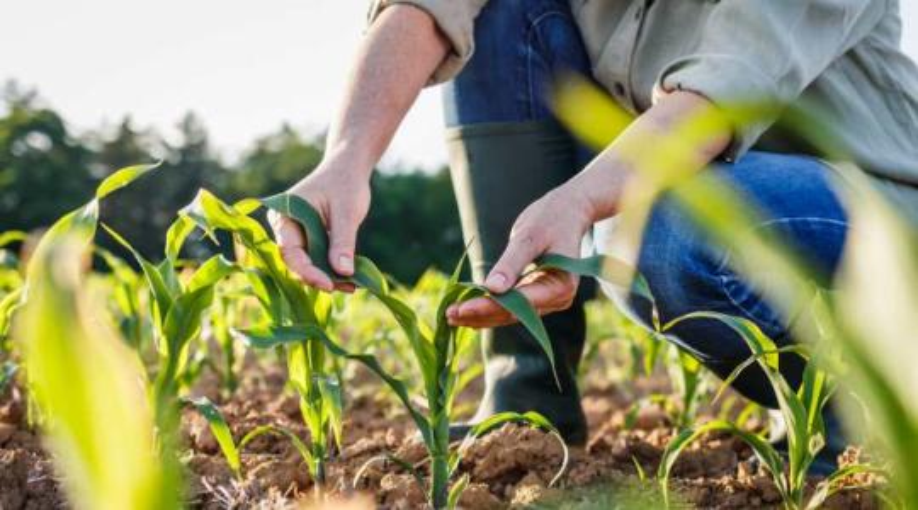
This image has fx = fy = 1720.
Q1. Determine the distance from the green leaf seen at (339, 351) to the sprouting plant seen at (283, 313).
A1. 11 cm

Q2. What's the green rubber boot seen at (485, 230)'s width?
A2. 13 cm

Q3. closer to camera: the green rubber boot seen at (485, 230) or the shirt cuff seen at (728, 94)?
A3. the shirt cuff

